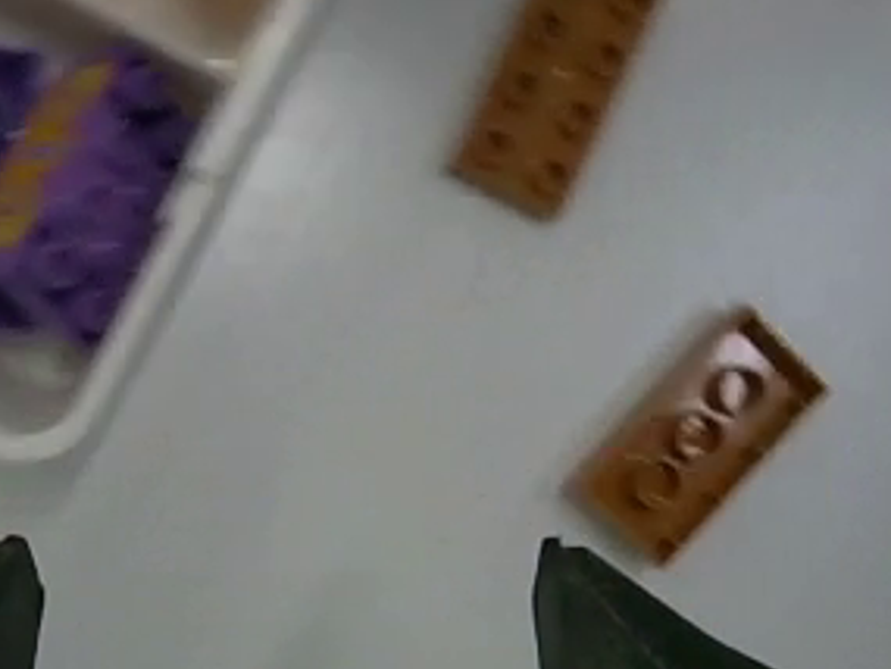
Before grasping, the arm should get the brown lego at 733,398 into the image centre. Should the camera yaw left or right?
right

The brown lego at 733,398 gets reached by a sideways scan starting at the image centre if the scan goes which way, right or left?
right

